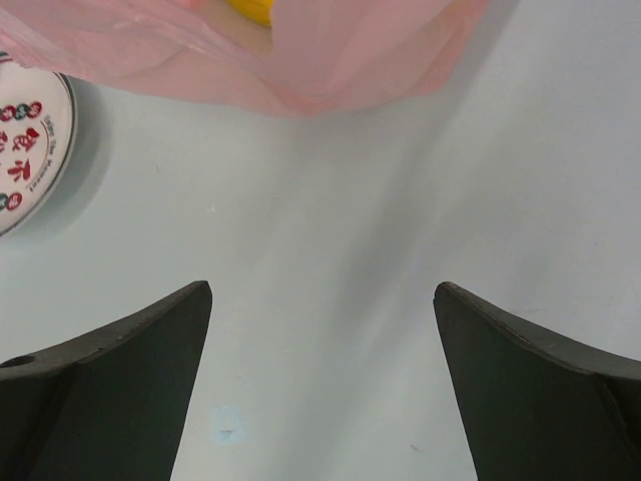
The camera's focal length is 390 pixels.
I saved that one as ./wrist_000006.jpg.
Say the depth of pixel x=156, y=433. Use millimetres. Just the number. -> 106
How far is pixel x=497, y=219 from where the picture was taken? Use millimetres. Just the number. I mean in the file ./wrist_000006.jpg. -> 319
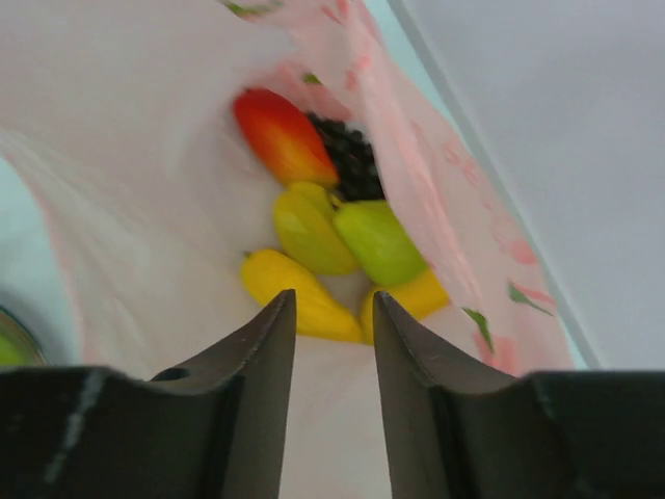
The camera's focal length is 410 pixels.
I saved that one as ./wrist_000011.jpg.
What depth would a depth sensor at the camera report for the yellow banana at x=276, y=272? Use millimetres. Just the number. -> 342
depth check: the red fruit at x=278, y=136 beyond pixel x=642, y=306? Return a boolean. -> false
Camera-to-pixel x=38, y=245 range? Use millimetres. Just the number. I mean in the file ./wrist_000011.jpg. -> 312
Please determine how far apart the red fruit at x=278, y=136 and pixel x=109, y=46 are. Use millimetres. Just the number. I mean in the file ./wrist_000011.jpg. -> 162
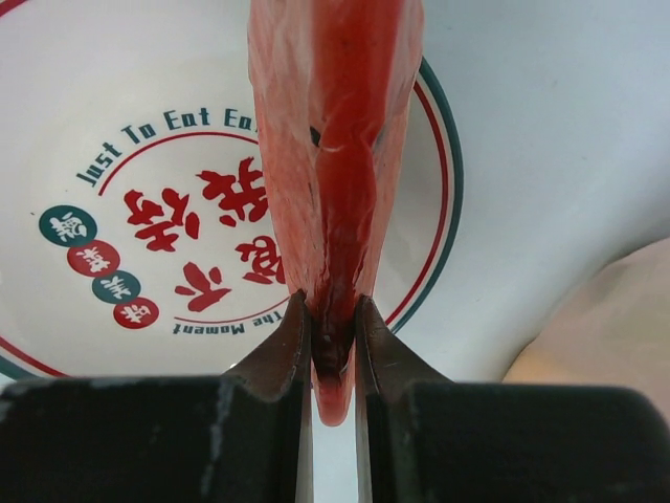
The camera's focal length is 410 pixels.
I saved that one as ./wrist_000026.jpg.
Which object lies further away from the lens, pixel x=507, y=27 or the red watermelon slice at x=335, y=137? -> pixel x=507, y=27
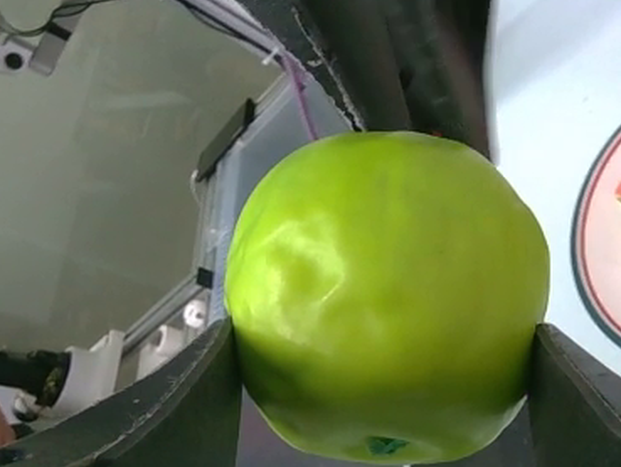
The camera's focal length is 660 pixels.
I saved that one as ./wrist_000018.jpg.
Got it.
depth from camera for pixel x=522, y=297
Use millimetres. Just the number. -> 128
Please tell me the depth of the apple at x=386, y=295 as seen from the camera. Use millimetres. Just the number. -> 119
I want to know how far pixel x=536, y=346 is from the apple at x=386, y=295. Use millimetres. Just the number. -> 38
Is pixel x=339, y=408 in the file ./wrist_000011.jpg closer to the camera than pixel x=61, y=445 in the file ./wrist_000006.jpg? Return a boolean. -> false
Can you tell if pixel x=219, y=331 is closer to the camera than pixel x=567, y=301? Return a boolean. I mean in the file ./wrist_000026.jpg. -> true
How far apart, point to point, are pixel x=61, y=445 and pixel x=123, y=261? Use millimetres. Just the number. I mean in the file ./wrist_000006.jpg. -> 325
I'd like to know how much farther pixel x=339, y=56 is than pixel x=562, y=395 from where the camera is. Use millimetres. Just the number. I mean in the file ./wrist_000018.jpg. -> 52
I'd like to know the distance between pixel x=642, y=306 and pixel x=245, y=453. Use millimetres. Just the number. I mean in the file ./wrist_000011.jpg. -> 522
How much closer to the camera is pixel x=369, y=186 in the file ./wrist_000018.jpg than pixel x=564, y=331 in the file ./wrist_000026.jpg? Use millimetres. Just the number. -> 152
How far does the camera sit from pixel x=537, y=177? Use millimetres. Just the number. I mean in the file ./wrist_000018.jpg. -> 512
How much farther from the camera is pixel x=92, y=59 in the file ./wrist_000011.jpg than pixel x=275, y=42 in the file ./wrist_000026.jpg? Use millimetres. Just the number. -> 248
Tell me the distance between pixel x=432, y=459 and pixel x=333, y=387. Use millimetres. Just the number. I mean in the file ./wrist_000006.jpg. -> 98
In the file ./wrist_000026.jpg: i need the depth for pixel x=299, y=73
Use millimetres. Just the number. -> 93
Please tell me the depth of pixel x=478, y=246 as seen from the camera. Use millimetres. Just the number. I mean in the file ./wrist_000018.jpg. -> 124
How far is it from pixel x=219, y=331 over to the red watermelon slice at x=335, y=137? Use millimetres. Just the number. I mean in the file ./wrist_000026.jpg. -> 140
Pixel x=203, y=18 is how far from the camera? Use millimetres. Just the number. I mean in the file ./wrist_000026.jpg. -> 128
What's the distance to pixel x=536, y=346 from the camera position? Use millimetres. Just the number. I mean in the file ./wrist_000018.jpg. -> 133
